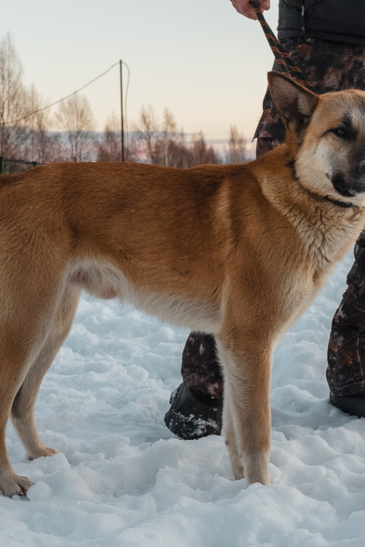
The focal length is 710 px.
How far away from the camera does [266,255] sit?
2726 mm

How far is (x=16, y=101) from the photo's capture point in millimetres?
41067

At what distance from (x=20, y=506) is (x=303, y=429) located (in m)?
1.31

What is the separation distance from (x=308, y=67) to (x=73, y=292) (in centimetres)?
144

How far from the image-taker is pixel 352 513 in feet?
7.54

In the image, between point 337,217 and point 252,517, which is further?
point 337,217

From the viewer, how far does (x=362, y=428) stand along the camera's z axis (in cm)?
322

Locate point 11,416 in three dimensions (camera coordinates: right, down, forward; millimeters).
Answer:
(-733, 614, 3027)

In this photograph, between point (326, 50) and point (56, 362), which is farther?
point (56, 362)

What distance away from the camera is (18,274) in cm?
264

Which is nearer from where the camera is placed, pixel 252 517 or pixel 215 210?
pixel 252 517

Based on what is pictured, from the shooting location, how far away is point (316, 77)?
3.17 meters

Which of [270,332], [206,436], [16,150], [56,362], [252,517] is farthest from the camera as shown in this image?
[16,150]

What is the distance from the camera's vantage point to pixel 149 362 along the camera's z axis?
4443mm

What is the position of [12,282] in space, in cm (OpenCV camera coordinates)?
(-63, 4, 264)

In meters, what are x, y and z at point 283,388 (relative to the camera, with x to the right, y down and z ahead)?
(0.54, 0.62, 3.83)

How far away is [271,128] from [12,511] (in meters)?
1.95

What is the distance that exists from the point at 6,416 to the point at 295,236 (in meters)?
1.29

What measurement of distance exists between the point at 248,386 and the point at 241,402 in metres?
0.07

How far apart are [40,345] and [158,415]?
1013 millimetres

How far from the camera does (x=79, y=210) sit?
2.73m

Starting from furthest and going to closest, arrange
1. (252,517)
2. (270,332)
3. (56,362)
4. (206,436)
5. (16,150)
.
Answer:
(16,150) → (56,362) → (206,436) → (270,332) → (252,517)

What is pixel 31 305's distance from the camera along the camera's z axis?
2.65 metres
